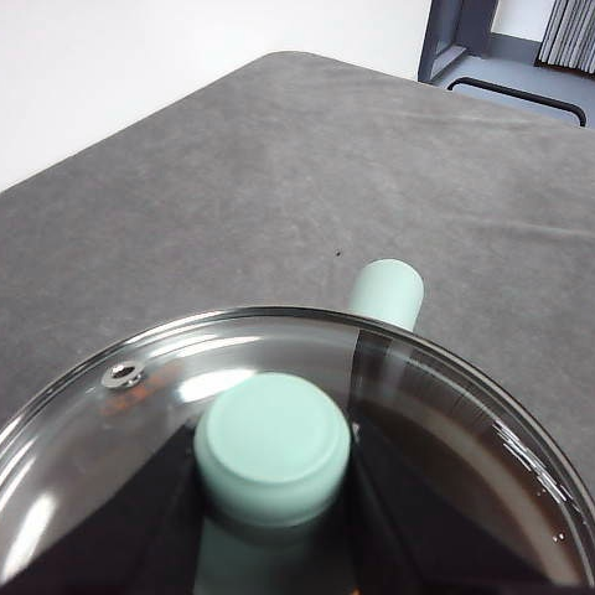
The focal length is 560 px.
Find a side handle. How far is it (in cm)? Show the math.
Location: (387, 294)
Edges: (356, 280), (421, 301)
Size in pixels = √((421 - 356)² + (301 - 280)²) = 68 px
True size ≈ 3.1 cm
Depth = focal length × true size / size in pixels = 560 × 3.1 / 68 = 25.5 cm
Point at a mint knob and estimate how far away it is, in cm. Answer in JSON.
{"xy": [270, 446], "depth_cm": 10.4}
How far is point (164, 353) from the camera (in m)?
0.176
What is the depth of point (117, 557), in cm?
7.3
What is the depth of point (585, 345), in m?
0.400
